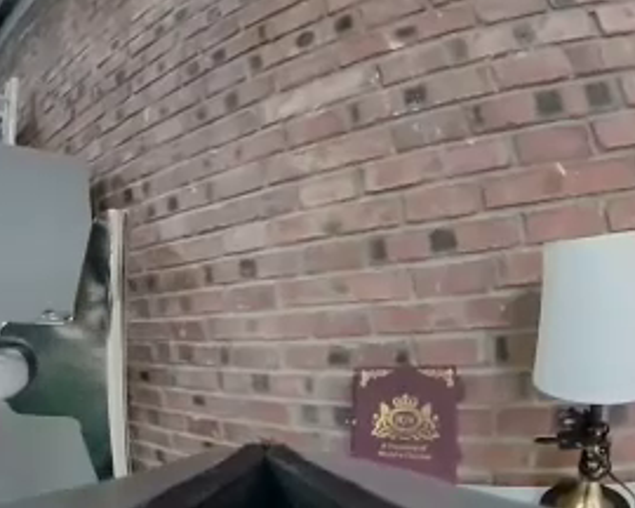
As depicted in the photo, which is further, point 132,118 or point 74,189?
point 132,118

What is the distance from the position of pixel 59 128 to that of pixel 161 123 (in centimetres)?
55.0

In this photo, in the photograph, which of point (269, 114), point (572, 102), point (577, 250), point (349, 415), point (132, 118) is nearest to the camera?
point (577, 250)

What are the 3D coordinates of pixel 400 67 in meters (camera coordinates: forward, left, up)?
(0.567, -0.147, 0.314)

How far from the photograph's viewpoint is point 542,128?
19.20 inches

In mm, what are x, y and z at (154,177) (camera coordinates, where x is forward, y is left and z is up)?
(799, 395, 192)

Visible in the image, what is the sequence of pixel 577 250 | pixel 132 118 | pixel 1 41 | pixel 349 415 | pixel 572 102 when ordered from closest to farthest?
pixel 577 250, pixel 572 102, pixel 349 415, pixel 132 118, pixel 1 41

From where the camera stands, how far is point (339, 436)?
0.617 metres

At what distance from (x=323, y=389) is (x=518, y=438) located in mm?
341

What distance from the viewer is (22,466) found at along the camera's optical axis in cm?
51.5

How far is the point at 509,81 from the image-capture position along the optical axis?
1.649ft

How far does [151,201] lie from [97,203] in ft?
0.803

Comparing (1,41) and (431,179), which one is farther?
(1,41)

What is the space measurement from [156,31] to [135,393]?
992 millimetres

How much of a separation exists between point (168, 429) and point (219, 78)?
0.863 metres

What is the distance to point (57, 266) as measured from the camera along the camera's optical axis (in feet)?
2.284

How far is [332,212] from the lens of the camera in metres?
0.621

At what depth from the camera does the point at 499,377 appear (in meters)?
0.514

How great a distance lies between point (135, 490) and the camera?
2.37 inches

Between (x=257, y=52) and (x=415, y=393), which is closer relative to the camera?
(x=415, y=393)

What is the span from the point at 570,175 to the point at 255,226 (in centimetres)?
54.1

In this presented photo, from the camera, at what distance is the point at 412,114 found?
0.565 m

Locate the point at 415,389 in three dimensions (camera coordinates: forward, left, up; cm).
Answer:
(51.1, -15.0, -20.1)
